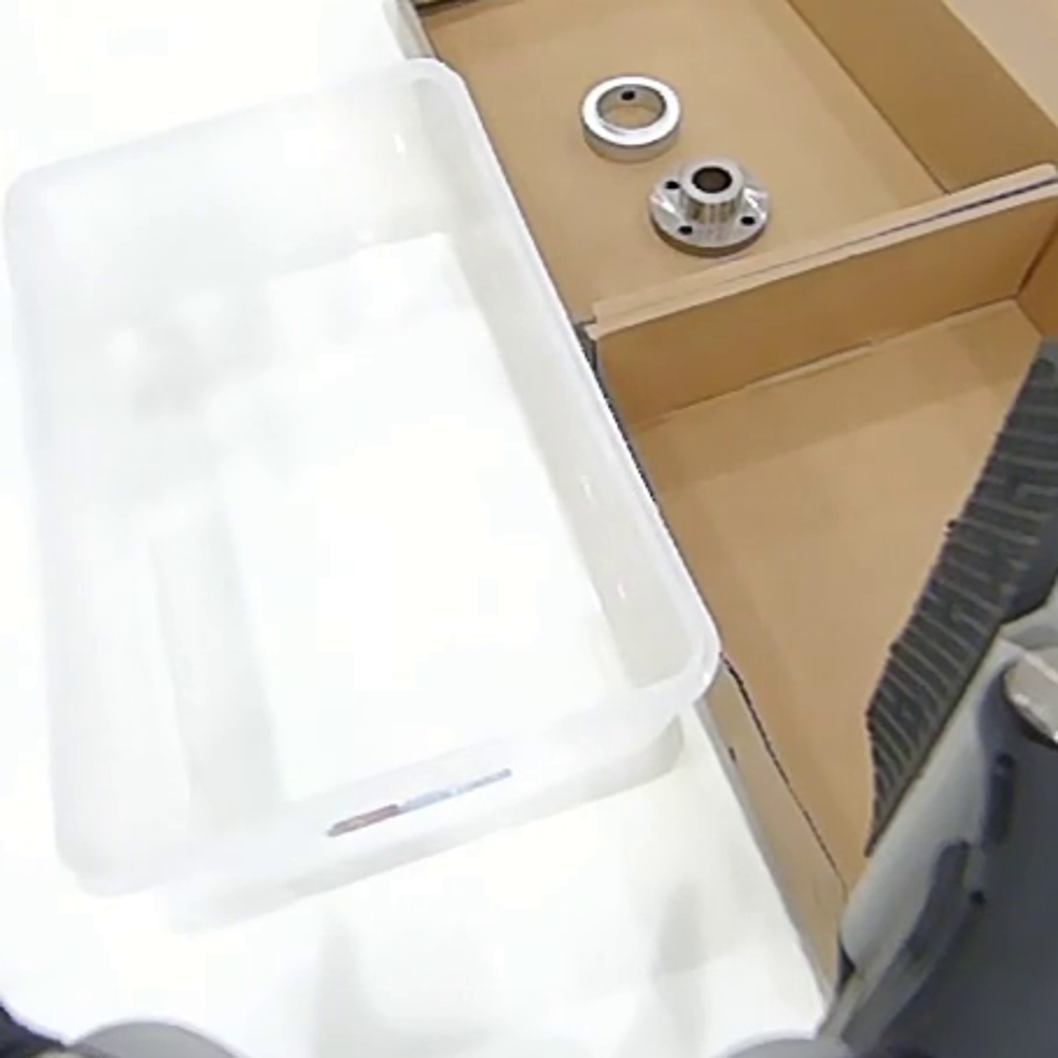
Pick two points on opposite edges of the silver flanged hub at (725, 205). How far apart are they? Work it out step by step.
True span ≈ 5.5 cm
Edges: (651, 205), (767, 205)
Span in the image = 767 - 651 = 116 px
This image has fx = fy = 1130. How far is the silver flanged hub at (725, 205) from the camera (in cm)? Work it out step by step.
Depth = focal length × true span / span in the image = 1130 × 5.5 / 116 = 53.6 cm
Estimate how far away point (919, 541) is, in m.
0.439
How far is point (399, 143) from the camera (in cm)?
51.7
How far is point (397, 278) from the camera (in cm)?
54.1
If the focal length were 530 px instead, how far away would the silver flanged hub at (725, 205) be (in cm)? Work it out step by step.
Depth = focal length × true span / span in the image = 530 × 5.5 / 116 = 25.1 cm
